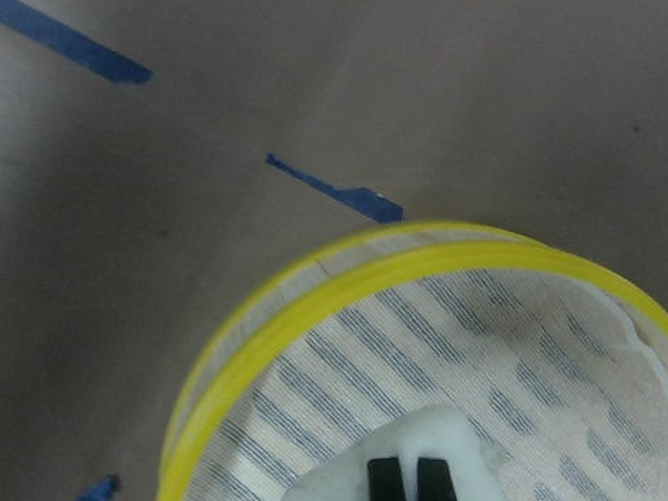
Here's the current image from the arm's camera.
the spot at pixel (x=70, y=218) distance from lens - 25.1 cm
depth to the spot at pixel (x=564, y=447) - 26.5 cm
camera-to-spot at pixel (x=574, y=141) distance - 28.0 cm
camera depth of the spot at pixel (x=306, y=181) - 26.4 cm
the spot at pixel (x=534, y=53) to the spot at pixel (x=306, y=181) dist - 10.8 cm
